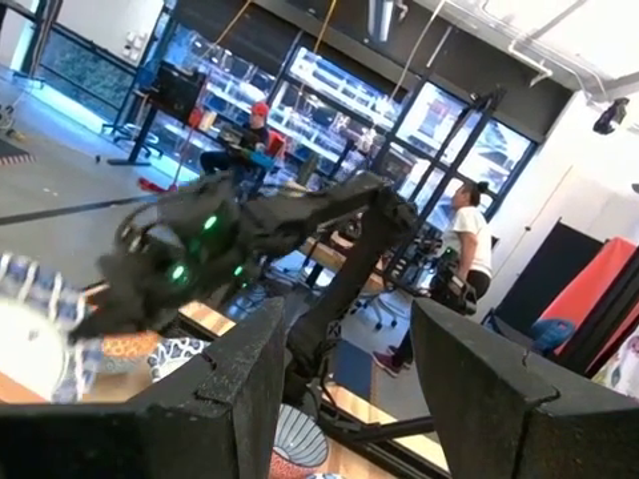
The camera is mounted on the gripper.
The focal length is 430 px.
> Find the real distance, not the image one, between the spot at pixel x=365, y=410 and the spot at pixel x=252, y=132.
3.92 meters
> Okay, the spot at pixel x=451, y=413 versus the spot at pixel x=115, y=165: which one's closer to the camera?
the spot at pixel x=451, y=413
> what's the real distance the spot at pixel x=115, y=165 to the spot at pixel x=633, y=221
5.40 meters
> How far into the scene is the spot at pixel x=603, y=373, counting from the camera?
3.11 meters
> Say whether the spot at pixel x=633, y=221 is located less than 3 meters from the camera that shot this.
no
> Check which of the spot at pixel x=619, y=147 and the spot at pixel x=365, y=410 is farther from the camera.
the spot at pixel x=619, y=147
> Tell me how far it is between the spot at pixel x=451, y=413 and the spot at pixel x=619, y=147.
5.46 meters
